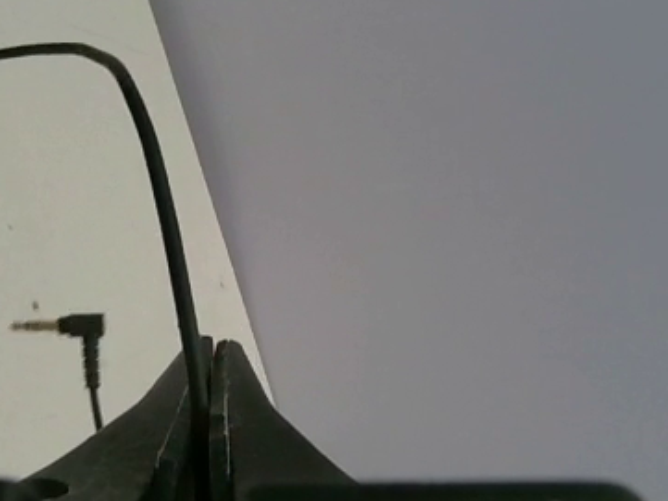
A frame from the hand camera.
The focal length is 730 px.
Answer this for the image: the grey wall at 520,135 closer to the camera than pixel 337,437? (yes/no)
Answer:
yes
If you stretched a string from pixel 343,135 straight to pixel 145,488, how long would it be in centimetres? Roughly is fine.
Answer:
My estimate is 53 cm.
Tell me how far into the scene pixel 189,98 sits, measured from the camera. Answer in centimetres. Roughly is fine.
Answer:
Roughly 64 cm from the viewpoint.
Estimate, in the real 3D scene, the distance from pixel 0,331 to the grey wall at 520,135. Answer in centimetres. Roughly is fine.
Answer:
My estimate is 37 cm.
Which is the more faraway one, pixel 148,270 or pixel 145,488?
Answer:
It would be pixel 148,270.
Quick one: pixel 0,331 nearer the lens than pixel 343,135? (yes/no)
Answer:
yes
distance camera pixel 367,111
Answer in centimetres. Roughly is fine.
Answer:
It's about 57 cm away.
